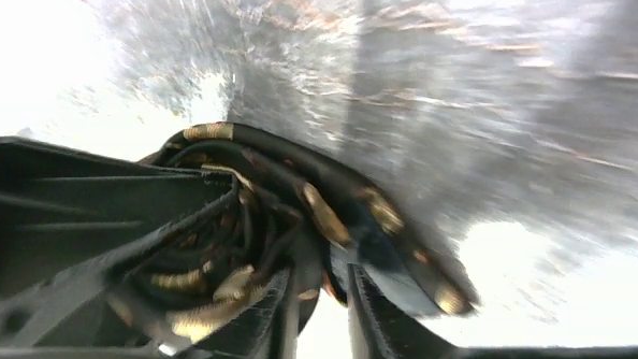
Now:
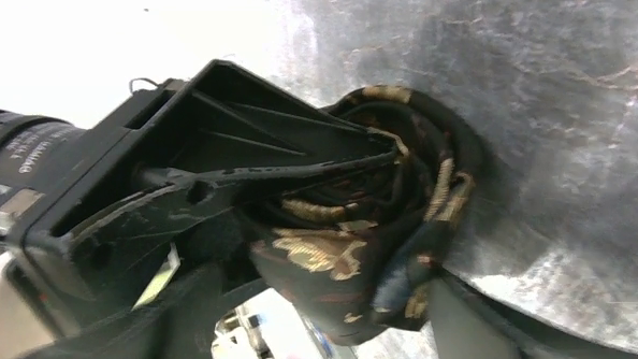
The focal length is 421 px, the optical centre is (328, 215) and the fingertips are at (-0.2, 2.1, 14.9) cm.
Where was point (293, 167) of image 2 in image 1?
[127, 245]
